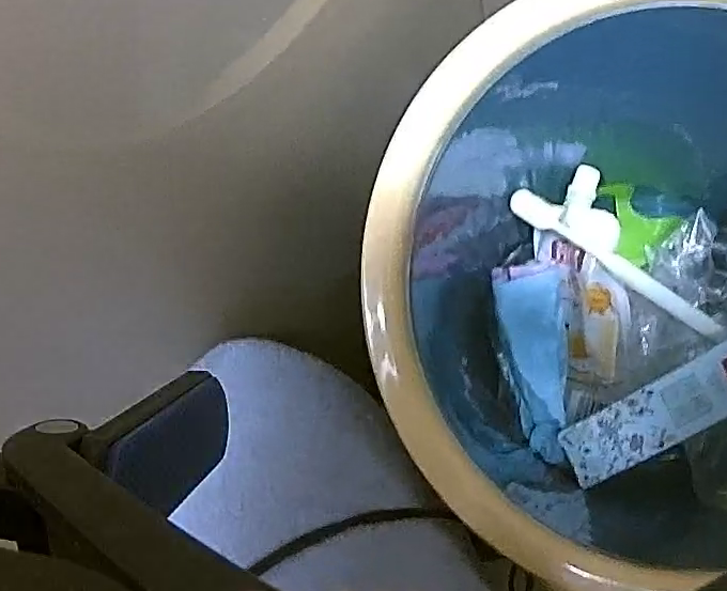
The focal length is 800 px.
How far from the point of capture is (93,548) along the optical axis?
0.076 meters

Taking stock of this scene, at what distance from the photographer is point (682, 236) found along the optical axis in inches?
19.99

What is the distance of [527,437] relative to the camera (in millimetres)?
505

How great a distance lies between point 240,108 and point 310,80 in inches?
1.69

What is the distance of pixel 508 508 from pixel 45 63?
0.727 ft

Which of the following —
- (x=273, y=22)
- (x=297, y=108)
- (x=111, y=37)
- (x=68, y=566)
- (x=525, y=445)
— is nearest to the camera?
(x=68, y=566)

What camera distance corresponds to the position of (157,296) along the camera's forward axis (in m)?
0.320

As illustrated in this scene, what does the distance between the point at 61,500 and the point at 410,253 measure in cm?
25.3

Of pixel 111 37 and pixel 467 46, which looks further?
pixel 467 46

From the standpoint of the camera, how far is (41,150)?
0.210m

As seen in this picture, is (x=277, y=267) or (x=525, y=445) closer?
(x=277, y=267)

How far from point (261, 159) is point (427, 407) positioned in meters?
0.121

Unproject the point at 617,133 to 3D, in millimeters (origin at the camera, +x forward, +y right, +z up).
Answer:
(455, 152, 97)

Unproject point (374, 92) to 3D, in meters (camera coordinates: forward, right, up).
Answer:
(0.375, 0.004, 0.097)

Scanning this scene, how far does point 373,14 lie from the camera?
32.5 centimetres

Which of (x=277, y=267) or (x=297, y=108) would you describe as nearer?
(x=297, y=108)

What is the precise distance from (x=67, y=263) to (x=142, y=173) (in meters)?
0.040

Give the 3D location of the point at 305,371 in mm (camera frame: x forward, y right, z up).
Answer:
(351, -26, -34)

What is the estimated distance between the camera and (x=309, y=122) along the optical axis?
1.114 feet

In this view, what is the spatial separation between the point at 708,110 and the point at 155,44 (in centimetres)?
31.8

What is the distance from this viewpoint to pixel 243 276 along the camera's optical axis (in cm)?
37.8

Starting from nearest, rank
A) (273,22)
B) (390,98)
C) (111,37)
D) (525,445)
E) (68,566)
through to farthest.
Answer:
(68,566), (111,37), (273,22), (390,98), (525,445)

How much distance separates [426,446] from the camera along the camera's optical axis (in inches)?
11.90
